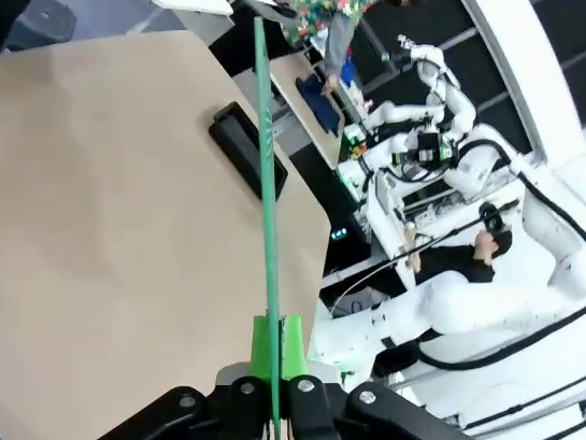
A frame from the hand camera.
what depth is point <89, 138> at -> around 403 millimeters
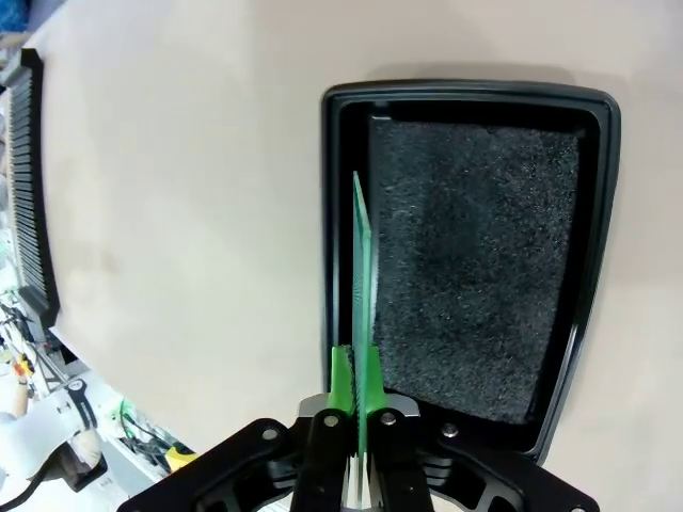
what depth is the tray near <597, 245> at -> around 136 millimeters
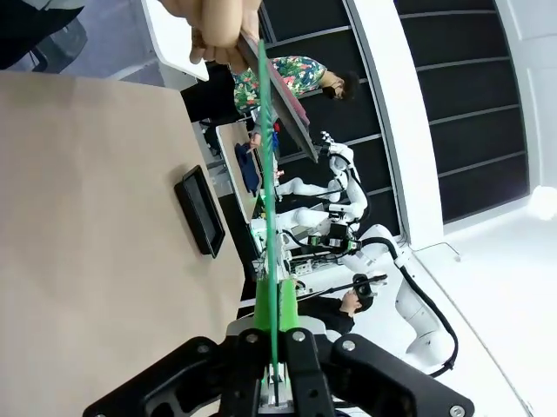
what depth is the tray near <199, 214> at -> around 688 millimeters
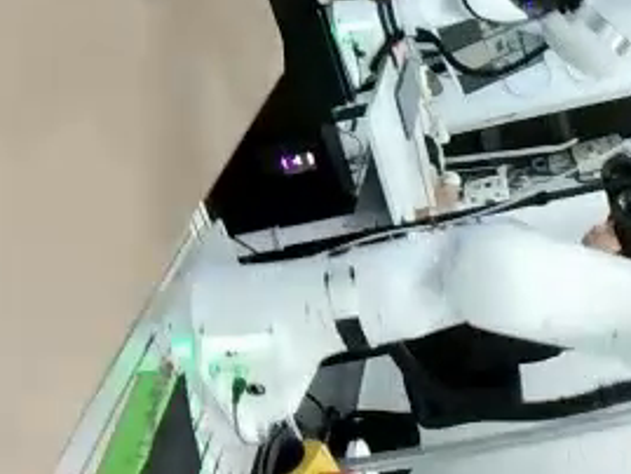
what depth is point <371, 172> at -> around 2264 millimeters
